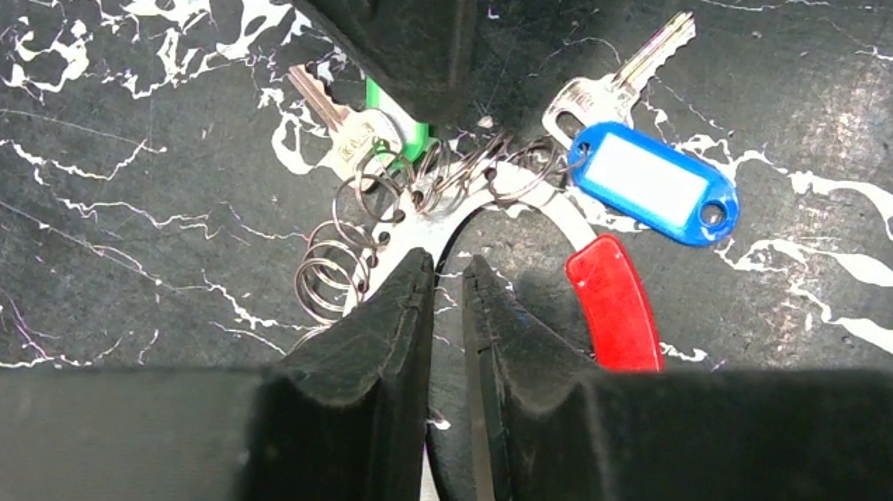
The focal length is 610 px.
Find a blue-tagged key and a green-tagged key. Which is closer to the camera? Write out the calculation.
Blue-tagged key: at (646, 178), depth ≈ 16.9 cm
Green-tagged key: at (410, 139), depth ≈ 19.3 cm
Comparison: 16.9 < 19.3
Answer: blue-tagged key
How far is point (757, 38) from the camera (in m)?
0.171
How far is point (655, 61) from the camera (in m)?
0.177
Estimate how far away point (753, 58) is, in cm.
17.0
